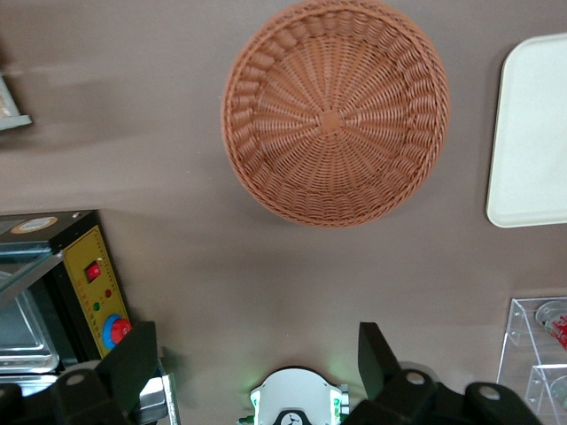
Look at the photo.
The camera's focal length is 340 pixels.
point <47, 154> z-depth:
0.544m
tray visible:
YES
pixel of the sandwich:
not in this picture
line length point <320, 85> to point <388, 52>:
0.095m
